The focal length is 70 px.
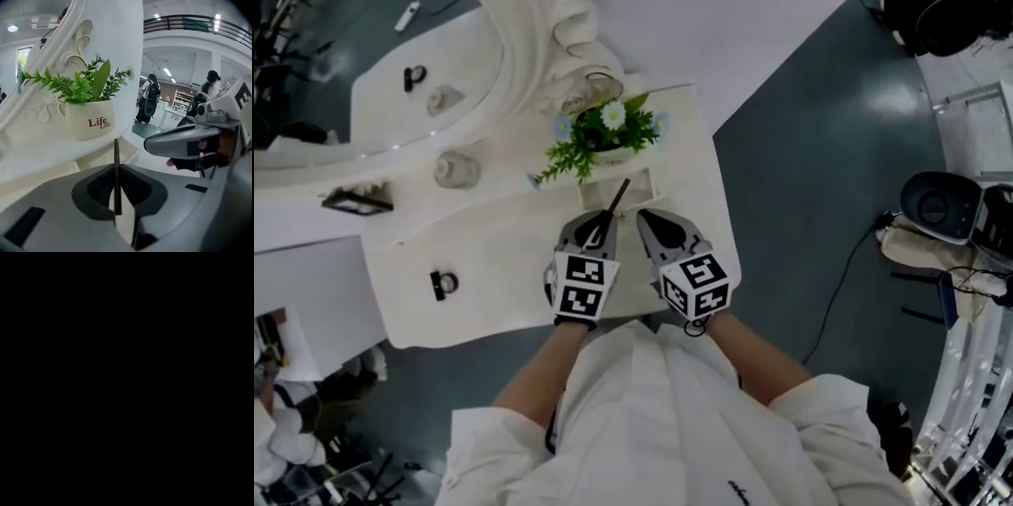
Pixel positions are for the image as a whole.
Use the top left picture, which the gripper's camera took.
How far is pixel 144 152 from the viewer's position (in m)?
0.270

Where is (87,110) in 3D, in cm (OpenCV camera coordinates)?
(-6.8, -2.9, 12.0)

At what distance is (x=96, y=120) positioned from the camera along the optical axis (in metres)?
0.139

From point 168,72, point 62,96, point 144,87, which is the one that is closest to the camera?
point 62,96

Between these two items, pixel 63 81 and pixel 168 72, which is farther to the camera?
pixel 168 72

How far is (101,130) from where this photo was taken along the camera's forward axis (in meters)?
0.154

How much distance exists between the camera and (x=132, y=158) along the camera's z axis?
146mm

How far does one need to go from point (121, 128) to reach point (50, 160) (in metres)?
0.182

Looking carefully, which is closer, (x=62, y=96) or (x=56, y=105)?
(x=62, y=96)

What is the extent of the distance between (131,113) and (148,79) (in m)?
1.758

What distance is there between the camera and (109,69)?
0.131 m

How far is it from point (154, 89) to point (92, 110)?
78.23 inches

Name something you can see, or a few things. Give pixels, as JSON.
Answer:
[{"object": "pencil", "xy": [115, 172]}]

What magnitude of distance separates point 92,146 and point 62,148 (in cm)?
6.3

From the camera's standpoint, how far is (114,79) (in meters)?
0.153

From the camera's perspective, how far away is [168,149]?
90mm

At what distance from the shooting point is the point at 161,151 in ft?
0.317

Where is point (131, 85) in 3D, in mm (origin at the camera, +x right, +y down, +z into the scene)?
(38, -236, 408)
